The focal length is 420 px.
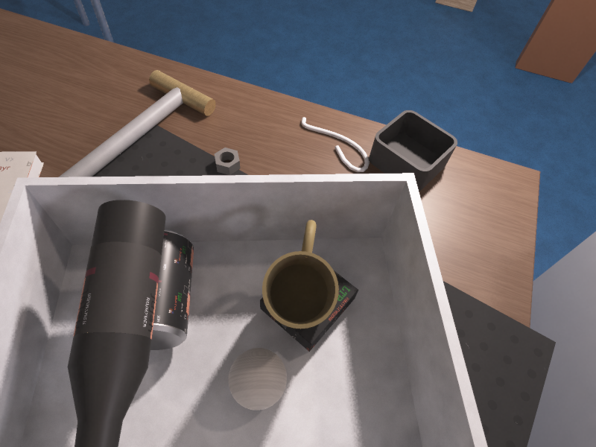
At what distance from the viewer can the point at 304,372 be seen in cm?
44.2

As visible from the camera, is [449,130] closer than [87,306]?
No

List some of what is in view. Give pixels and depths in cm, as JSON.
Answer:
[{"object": "nut", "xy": [227, 156], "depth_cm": 58.9}, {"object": "hammer", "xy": [143, 123], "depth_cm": 59.4}, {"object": "tray", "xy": [413, 146], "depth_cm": 63.0}]

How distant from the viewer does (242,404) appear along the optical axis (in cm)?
39.0

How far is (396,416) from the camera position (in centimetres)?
42.4

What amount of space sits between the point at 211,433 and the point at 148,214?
22.0cm

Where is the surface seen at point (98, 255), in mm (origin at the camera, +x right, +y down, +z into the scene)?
(-167, 27, 351)

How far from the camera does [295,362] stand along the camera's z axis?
44.7 centimetres

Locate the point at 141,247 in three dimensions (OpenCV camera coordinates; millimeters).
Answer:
(-135, 21, 360)

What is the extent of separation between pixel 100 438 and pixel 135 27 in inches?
75.48

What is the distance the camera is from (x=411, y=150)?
62.5cm

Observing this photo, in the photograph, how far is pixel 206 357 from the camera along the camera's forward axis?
444 mm

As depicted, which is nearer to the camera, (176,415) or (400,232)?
(176,415)

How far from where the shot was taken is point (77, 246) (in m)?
0.505

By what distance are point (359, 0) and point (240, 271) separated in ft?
6.475

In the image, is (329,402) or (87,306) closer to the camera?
(87,306)

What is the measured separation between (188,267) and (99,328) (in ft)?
0.433

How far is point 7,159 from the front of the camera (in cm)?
54.6
